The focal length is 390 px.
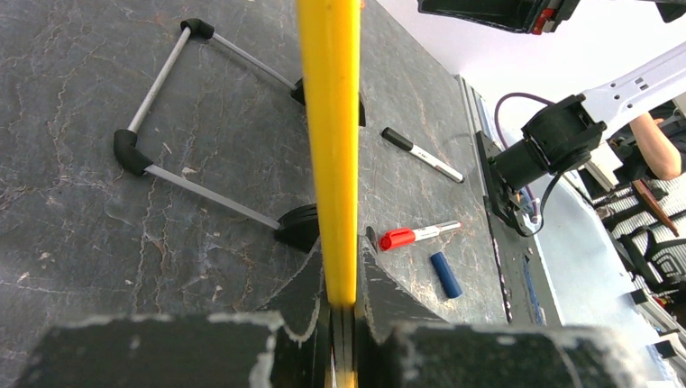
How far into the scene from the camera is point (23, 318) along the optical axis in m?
0.14

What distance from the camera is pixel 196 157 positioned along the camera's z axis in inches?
9.41

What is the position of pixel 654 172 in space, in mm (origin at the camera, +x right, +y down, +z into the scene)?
(1073, -74, 1311)

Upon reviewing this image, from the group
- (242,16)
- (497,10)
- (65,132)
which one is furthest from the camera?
(242,16)

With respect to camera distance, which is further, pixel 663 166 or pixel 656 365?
pixel 663 166

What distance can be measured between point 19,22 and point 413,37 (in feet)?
2.10

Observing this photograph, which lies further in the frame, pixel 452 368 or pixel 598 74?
pixel 598 74

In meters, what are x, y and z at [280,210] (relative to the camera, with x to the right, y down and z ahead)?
(-0.041, 0.011, 0.262)

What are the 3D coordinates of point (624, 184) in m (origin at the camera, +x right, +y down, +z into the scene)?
(1.090, -0.038, 1.480)

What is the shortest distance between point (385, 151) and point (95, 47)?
0.26 m

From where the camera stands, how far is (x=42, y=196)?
17.0cm

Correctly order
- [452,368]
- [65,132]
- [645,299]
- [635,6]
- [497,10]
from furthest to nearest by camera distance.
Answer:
[645,299]
[635,6]
[497,10]
[65,132]
[452,368]

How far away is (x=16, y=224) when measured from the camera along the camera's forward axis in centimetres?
15.9

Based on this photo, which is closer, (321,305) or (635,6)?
(321,305)

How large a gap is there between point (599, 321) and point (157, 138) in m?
0.64

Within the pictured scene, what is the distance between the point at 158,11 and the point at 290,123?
0.409ft

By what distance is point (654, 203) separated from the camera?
3.09m

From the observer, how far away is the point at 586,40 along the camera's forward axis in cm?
73.9

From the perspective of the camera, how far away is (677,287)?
3.13 metres

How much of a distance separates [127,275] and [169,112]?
111mm

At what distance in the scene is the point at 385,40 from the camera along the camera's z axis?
605 millimetres

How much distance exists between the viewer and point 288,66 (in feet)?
1.21

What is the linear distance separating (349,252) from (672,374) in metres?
0.91
